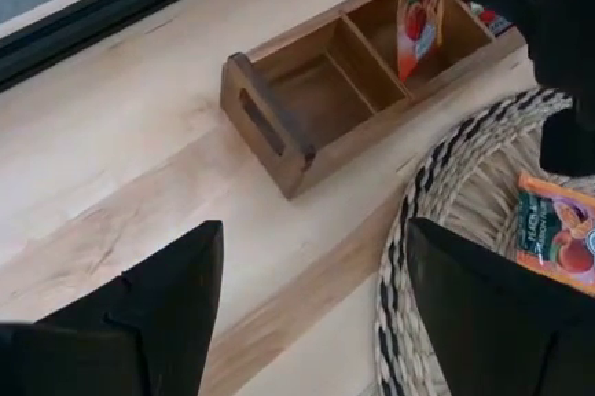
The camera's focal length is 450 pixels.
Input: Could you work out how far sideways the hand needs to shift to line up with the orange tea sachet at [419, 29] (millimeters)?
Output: right by 73 millimeters
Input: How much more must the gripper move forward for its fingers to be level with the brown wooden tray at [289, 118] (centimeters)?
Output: about 12.0 centimeters
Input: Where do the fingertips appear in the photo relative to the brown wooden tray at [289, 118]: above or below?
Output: below
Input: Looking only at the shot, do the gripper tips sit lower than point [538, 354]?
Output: no
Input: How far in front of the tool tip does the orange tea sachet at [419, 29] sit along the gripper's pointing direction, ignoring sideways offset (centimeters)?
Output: about 17.5 centimeters
